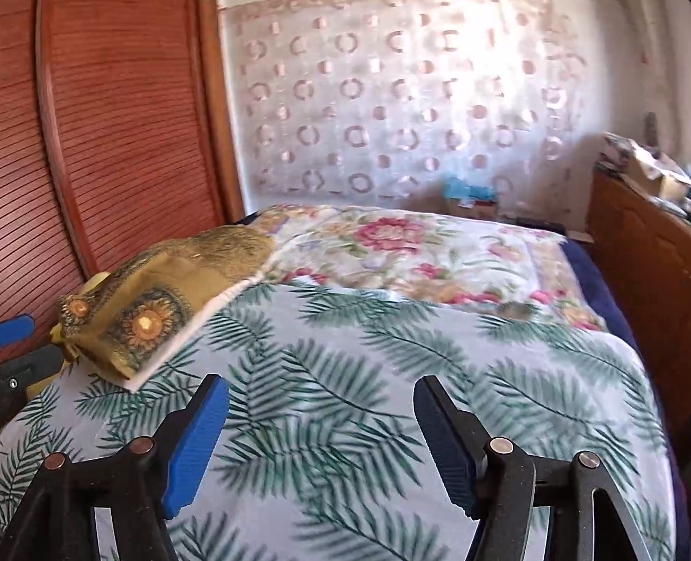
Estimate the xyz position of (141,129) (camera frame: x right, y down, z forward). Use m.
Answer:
(-0.672, -0.521, 0.865)

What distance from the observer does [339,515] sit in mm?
186

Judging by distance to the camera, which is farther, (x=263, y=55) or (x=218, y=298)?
(x=263, y=55)

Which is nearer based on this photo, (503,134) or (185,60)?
(185,60)

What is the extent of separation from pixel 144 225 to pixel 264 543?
3.533 feet

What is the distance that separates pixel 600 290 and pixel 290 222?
3.907ft

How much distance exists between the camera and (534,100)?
1422mm

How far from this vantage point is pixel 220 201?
4.400 ft

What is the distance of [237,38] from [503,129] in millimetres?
1781

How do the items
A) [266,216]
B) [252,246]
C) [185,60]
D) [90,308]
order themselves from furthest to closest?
1. [266,216]
2. [185,60]
3. [252,246]
4. [90,308]

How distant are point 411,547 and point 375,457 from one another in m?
0.080

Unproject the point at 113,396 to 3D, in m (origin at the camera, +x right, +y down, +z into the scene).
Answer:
(-0.252, 0.124, 0.276)

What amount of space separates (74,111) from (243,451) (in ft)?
3.249

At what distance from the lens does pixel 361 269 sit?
0.989 m

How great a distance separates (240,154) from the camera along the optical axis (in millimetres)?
2170

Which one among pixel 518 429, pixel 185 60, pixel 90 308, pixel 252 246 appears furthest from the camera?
pixel 185 60

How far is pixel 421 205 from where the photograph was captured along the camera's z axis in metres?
1.988

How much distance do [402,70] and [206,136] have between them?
3.820ft

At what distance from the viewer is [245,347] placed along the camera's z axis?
339 mm

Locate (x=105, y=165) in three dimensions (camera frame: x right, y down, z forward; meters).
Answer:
(-0.718, -0.363, 0.756)

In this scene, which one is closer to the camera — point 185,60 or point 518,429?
point 518,429

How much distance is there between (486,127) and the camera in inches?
63.81

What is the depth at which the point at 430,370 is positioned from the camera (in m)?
0.300
